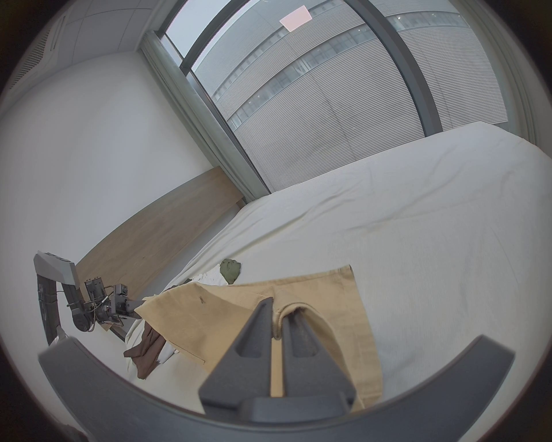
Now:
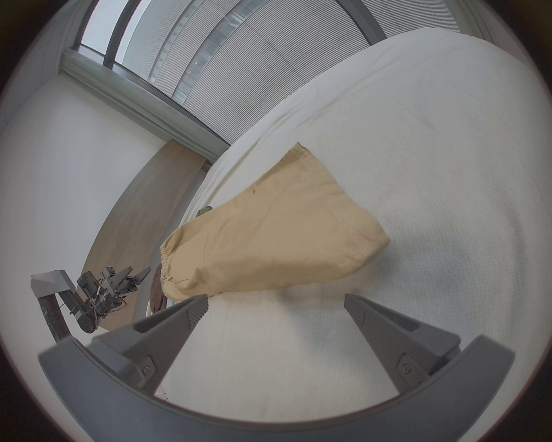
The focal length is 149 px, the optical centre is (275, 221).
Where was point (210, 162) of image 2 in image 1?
[245, 200]
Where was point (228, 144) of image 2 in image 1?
[269, 191]
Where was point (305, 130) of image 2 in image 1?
[356, 240]
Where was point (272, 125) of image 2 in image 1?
[320, 202]
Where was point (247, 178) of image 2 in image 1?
[286, 260]
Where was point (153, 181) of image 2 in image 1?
[189, 200]
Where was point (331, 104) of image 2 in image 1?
[386, 219]
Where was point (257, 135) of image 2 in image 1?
[302, 203]
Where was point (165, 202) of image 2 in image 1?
[192, 224]
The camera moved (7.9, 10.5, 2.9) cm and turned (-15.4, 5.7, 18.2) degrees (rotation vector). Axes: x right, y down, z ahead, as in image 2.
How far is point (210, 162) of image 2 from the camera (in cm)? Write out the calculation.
Match in image 1: (245, 200)
Lens distortion: too large to triangulate
Estimated depth ≈ 128.8 cm
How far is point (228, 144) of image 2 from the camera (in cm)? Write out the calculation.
Match in image 1: (269, 191)
Lens distortion: too large to triangulate
Estimated depth ≈ 121.8 cm
